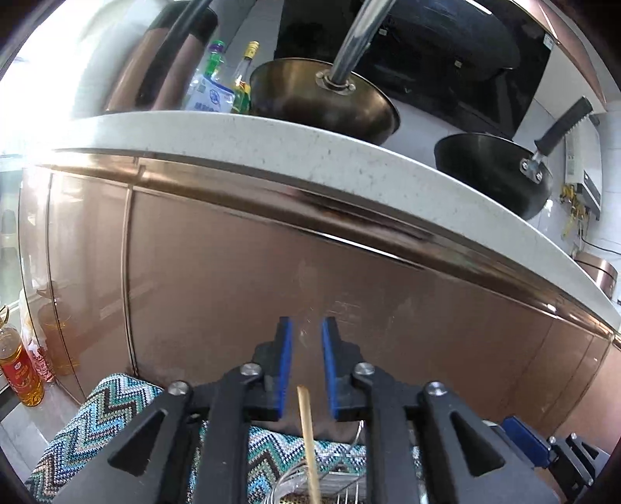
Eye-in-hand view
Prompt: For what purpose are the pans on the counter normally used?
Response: Cooking or frying food

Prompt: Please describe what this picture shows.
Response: The picture shows a kitchen seen through a wide-angle lens, with pans and bottles on a pale counter above glossy brown cabinets and a dark two-fingered gripper in the foreground.

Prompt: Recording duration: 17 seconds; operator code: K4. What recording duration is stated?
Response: The stated recording duration is 17 seconds.

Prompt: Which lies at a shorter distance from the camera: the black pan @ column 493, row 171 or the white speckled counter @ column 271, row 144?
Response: Pretty sure it's the white speckled counter.

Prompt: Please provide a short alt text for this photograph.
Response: Robot gripper facing a kitchen counter with pans

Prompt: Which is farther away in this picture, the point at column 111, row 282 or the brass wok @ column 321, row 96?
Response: Farther: the brass wok @ column 321, row 96

